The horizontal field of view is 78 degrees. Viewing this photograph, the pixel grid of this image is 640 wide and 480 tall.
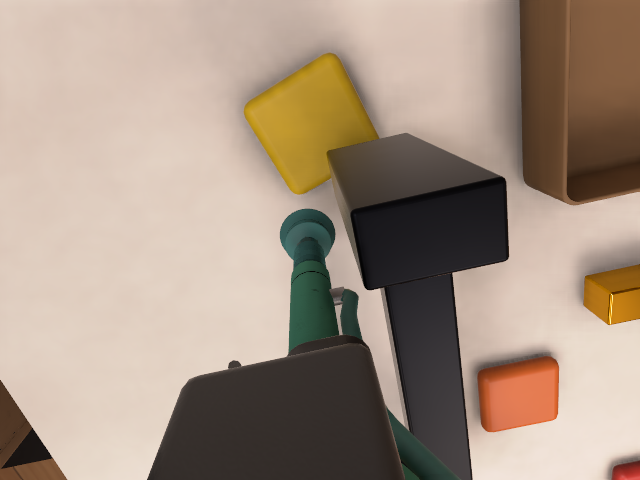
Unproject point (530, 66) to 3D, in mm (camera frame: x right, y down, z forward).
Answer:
(130, -107, 242)

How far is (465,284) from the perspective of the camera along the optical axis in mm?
316

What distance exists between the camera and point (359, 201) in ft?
0.424

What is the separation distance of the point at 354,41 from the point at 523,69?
10.9 centimetres

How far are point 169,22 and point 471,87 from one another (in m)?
0.195

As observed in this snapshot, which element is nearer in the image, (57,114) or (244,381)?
(244,381)

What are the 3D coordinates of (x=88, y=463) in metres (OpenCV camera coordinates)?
(-0.217, 0.210, 0.367)

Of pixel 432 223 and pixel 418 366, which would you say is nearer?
pixel 432 223

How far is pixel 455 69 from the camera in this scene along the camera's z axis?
0.837 ft

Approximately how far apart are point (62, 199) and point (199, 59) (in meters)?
0.138

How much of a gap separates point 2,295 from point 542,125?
40.1 cm

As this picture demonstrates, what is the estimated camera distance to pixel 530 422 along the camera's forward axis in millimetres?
354

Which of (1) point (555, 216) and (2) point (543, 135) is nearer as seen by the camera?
(2) point (543, 135)

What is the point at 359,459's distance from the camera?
0.144 feet

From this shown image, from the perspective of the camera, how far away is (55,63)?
9.55 inches

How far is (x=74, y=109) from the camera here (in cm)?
25.3

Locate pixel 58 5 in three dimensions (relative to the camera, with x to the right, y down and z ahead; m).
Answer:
(-0.154, -0.138, 0.231)

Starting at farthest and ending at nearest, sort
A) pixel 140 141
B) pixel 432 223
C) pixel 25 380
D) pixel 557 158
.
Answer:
1. pixel 25 380
2. pixel 140 141
3. pixel 557 158
4. pixel 432 223

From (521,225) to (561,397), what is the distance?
18.6 centimetres

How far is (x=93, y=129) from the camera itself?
0.258 metres

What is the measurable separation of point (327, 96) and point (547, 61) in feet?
0.419

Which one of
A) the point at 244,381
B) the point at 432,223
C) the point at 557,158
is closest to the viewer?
the point at 244,381

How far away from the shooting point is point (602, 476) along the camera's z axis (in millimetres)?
410
